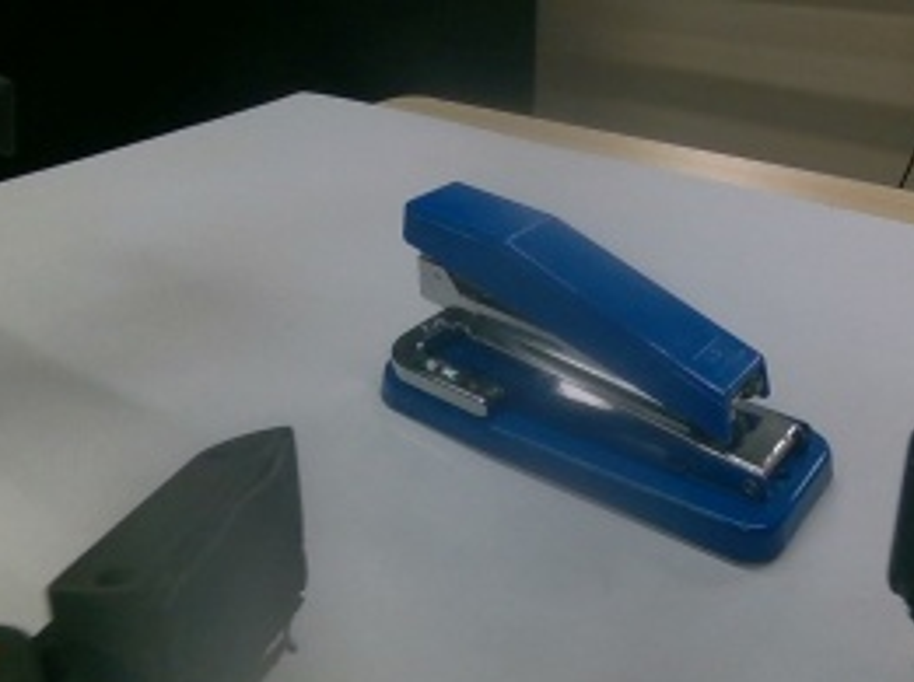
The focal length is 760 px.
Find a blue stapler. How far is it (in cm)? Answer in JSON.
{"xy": [569, 368], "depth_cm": 21.1}
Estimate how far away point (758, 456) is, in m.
0.186
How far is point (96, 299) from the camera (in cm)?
31.0
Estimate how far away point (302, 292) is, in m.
0.306
